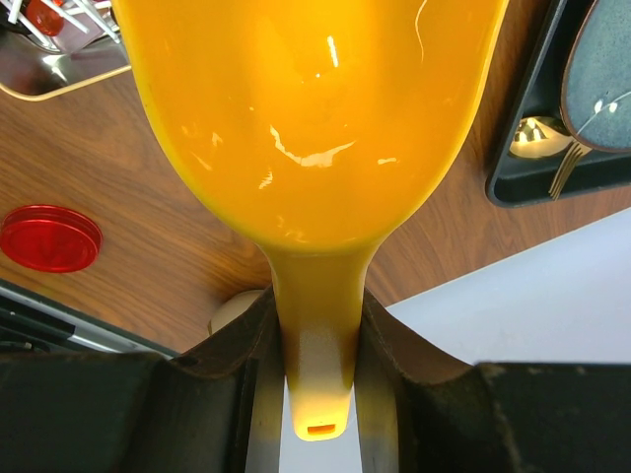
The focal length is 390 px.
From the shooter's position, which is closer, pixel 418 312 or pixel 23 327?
pixel 23 327

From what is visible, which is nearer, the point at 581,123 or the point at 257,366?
the point at 257,366

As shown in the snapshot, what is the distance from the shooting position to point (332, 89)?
0.234ft

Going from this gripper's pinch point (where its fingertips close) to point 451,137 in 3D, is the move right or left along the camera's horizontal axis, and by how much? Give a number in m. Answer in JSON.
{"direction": "right", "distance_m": 0.027}

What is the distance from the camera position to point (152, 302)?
0.38 meters

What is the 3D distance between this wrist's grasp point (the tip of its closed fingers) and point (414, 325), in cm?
39.7

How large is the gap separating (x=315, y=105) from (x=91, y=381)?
0.189ft

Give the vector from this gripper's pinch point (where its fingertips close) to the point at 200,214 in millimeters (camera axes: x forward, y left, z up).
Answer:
(156, 95, 40)

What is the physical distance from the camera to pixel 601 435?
0.098 ft

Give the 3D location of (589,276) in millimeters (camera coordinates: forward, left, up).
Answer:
(463, -320, -41)

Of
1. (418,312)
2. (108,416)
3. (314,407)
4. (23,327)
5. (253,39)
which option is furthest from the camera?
(418,312)

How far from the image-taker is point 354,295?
0.326 feet

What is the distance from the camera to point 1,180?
0.25 m

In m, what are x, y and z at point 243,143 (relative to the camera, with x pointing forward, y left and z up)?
(0.075, 0.016, 0.019)

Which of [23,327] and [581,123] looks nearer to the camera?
[581,123]

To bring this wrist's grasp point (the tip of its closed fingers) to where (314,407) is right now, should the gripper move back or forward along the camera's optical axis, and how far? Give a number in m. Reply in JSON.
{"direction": "back", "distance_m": 0.019}

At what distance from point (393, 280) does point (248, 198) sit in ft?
1.25

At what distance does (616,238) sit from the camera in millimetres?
472

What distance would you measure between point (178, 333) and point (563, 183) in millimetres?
418

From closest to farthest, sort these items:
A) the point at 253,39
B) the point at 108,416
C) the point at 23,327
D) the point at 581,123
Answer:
the point at 108,416, the point at 253,39, the point at 581,123, the point at 23,327

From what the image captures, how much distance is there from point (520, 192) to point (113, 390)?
364mm

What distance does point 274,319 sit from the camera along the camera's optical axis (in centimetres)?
10.5

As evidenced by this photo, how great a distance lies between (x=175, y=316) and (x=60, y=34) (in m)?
0.29

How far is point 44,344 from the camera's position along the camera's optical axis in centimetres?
38.4

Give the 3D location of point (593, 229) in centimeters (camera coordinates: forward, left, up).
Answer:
(48.3, -34.0, 1.7)

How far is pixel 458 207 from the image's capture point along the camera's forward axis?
0.36m

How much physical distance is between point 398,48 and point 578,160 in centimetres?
33.9
